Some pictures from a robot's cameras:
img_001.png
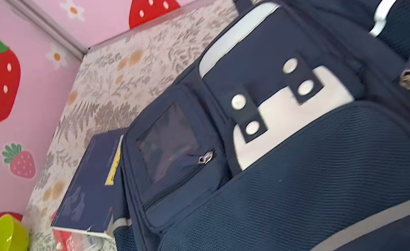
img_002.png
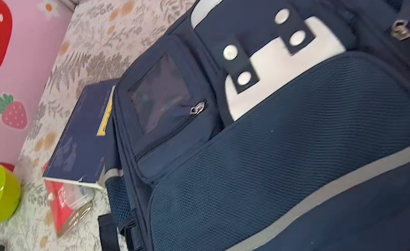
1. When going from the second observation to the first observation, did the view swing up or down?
Up
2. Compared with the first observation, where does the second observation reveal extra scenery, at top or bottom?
Bottom
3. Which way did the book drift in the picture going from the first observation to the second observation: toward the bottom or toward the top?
Toward the top
